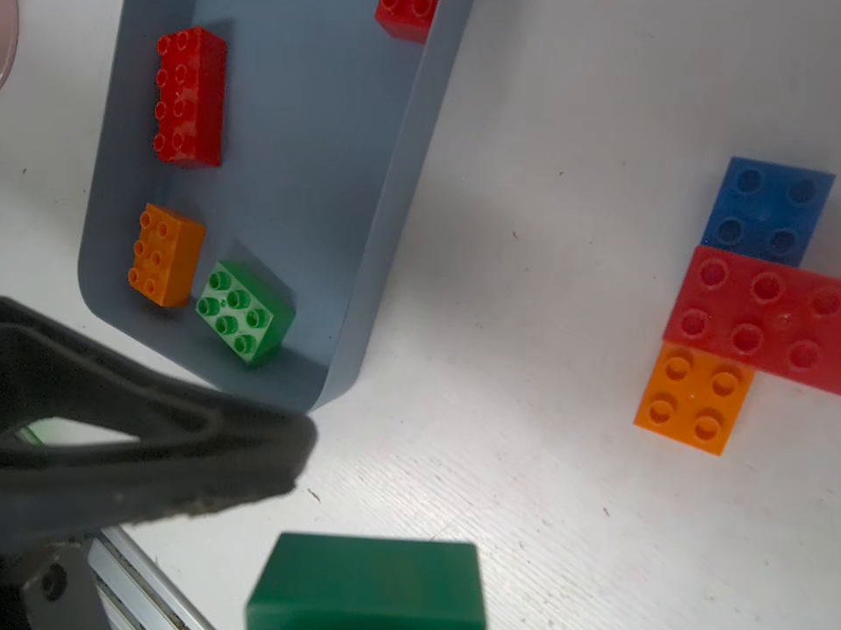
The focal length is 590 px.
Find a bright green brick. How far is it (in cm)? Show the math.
Position in the image: (246, 311)
Opposite edges: (209, 276), (278, 345)
Size in the image = sqrt((278 - 209)**2 + (345 - 276)**2) = 98 px
Real size ~ 5.3 cm
Depth = focal length * real size / size in the image = 590 * 5.3 / 98 = 31.9 cm
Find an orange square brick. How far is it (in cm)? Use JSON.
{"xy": [692, 399], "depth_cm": 22.0}
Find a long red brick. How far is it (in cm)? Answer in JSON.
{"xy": [190, 96], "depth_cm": 32.1}
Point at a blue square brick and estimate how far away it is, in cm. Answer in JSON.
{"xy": [769, 213], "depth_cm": 20.3}
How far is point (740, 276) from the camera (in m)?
0.194
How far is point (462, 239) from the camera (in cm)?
27.6
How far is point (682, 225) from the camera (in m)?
0.233
